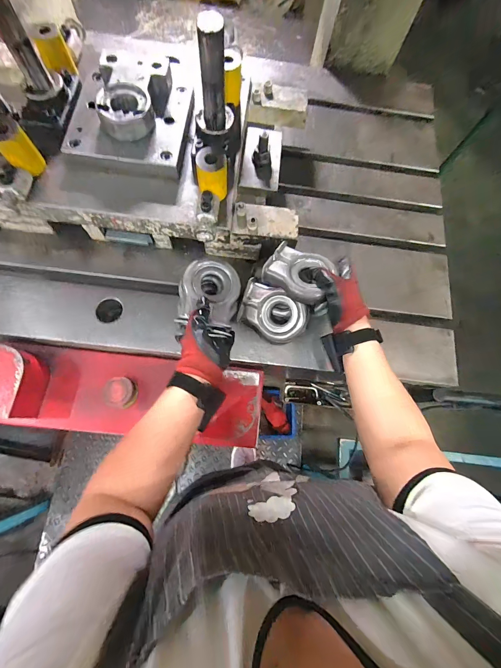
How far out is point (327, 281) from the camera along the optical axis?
0.473 meters

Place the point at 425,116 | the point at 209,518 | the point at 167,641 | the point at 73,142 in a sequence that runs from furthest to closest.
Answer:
the point at 425,116 → the point at 73,142 → the point at 209,518 → the point at 167,641

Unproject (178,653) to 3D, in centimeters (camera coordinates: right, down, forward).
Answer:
(-3.8, 16.9, 15.4)

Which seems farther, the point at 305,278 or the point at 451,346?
the point at 451,346

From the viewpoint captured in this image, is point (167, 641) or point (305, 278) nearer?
point (167, 641)

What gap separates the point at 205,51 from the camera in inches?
16.54

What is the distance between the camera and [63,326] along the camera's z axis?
1.782 ft

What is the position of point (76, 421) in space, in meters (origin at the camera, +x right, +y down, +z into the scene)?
(-0.334, 0.169, 0.558)

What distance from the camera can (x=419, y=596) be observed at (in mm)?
183

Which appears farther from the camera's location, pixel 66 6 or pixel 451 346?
pixel 66 6

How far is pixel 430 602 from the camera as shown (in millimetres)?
179

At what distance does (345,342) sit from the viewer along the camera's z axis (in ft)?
1.512

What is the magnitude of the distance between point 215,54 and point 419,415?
591 mm

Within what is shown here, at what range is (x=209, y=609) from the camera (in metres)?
0.177

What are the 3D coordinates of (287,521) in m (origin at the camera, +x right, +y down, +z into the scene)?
(0.033, 0.165, 0.256)

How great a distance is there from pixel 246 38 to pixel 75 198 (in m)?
1.215

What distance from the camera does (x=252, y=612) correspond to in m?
0.174

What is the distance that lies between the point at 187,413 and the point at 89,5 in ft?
5.493

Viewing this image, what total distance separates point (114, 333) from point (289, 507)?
1.484 ft

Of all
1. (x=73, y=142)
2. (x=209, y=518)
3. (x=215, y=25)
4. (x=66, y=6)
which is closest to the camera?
(x=209, y=518)

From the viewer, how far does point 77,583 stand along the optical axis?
0.219 m

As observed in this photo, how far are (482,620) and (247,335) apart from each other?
47.5 cm

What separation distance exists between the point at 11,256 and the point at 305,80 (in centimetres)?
82.8
